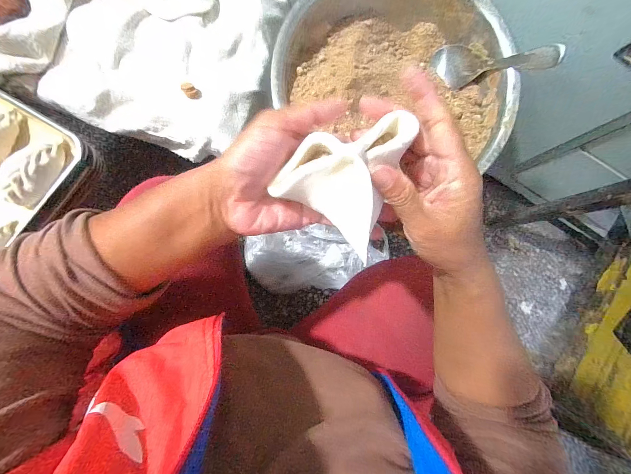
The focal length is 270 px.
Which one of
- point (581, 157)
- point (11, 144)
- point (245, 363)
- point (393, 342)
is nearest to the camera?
point (245, 363)

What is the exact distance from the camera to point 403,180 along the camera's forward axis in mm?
187

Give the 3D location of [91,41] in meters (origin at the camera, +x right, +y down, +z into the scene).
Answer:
(-0.378, -0.330, 0.455)

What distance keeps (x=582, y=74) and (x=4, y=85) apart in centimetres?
97.3

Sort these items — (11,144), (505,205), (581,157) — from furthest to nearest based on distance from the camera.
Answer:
(505,205) → (581,157) → (11,144)

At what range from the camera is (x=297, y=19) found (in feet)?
1.295

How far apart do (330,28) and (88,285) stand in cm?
49.8

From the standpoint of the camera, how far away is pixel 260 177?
0.638 feet

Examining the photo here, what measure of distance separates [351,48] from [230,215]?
1.248 ft

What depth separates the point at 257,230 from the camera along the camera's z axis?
0.211m

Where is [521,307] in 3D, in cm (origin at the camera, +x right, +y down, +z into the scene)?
(60.7, 20.8, 79.2)

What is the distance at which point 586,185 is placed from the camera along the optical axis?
61.7 cm

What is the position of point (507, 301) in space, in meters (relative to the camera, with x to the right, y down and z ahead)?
(0.578, 0.192, 0.809)

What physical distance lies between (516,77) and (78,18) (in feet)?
2.349

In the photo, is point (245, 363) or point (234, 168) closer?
point (234, 168)

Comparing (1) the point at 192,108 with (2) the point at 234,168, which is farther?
(1) the point at 192,108

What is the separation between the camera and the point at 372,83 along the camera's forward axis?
1.394 feet

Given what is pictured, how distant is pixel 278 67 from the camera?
396 millimetres

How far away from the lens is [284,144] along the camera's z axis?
0.192 m

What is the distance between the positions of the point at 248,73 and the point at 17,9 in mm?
437

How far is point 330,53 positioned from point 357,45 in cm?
4.6

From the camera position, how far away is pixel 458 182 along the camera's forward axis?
0.184 meters

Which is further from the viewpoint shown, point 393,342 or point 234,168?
point 393,342
